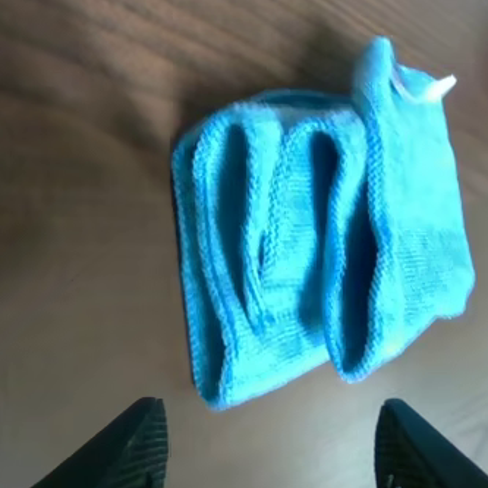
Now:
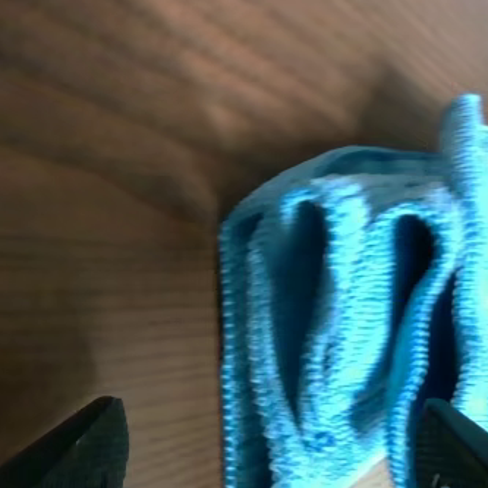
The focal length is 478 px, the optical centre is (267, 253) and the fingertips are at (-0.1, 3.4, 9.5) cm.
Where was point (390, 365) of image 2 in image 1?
[322, 266]
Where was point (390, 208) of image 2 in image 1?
[301, 126]
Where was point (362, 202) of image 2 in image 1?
[278, 123]
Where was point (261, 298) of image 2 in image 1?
[204, 206]
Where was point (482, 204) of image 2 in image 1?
[385, 123]
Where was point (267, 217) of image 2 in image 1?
[202, 138]
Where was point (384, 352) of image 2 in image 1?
[316, 256]
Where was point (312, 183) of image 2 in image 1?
[234, 107]
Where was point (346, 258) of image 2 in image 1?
[266, 168]
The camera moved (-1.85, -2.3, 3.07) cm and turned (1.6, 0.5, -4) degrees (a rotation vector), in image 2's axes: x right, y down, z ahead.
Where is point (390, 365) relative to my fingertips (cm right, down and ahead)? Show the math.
In image 1: (322, 266)
Lens distortion: small
Without the rotation = (322, 266) rotated by (-1.6, -0.5, 4) degrees = (316, 283)
Shift in y = 283 - 365 = -82 px
Pixels from centre = 283 - 253 = 30 px
Depth = (focal length · move down - pixels from centre · move ahead) / shift = (478 · (-2.3) - 30 · 3.07) / (-82) = (-1099.4 - 92.1) / (-82) = -1191.5 / (-82) = 14.5 cm
Right of the camera = (x - centre x) · depth / focal length = (390 - 267) · 14.5 / 478 = 3.7 cm
Down from the camera = (y - centre y) · depth / focal length = (365 - 253) · 14.5 / 478 = 3.4 cm
Offset = (right, down, depth) - fingertips = (3.7, 3.4, 14.5) - (-0.1, 3.4, 9.5) = (3.8, 0.0, 5.0) cm
Between the fingers? no
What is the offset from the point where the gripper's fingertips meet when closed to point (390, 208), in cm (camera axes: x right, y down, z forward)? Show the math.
In image 1: (301, 126)
Lens distortion: small
Without the rotation = (301, 126) rotated by (-1.6, -0.5, 4) degrees = (305, 143)
Shift in x = 305 - 390 = -85 px
Pixels from centre = 305 - 267 = 38 px
Depth = (focal length · move right - pixels from centre · move ahead) / shift = (478 · (-1.85) - 38 · 3.07) / (-85) = (-884.3 - 116.66) / (-85) = -1000.96 / (-85) = 11.8 cm
Right of the camera = (x - centre x) · depth / focal length = (390 - 267) · 11.8 / 478 = 3.0 cm
Down from the camera = (y - centre y) · depth / focal length = (208 - 253) · 11.8 / 478 = -1.1 cm
Offset = (right, down, depth) - fingertips = (3.0, -1.1, 11.8) - (-0.1, 3.4, 9.5) = (3.1, -4.5, 2.3) cm
Between the fingers? no
